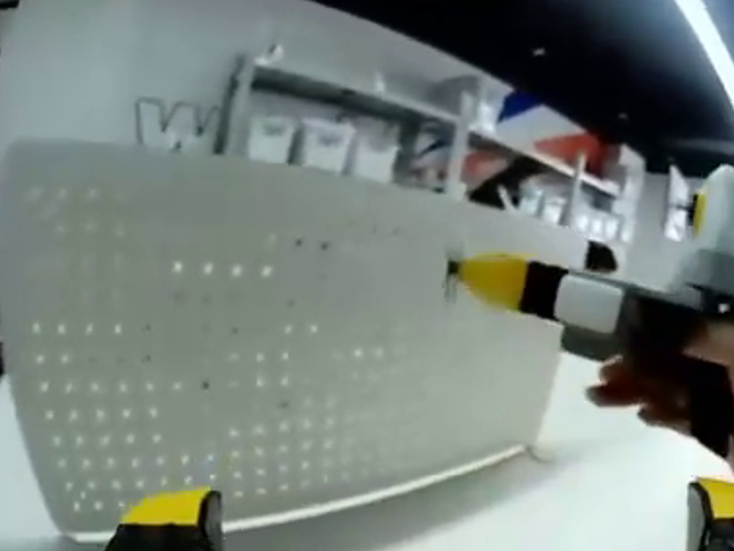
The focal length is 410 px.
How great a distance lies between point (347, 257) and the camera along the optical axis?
385mm

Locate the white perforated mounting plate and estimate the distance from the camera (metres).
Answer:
(269,347), 0.365 metres

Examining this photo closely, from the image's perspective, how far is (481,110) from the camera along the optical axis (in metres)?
2.846

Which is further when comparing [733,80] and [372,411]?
[733,80]

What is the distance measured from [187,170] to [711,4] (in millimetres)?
3166

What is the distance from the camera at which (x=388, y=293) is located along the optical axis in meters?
0.415

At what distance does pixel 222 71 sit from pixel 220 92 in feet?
0.493

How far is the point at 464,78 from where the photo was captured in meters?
2.930

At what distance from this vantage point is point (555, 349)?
23.49 inches

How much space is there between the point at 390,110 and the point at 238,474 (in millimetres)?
2725

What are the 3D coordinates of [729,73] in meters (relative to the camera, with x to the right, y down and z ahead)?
(2.516, -1.582, 1.877)

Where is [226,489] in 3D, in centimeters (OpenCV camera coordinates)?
(-15.4, 21.2, 36.9)

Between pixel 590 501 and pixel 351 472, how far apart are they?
13.67 inches

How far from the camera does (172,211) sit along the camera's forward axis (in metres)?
0.300

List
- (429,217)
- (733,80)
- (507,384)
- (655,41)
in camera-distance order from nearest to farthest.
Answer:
(429,217)
(507,384)
(733,80)
(655,41)

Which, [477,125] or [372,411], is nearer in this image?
[372,411]

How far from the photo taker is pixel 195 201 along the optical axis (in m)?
0.307

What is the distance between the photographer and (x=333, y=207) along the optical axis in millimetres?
366
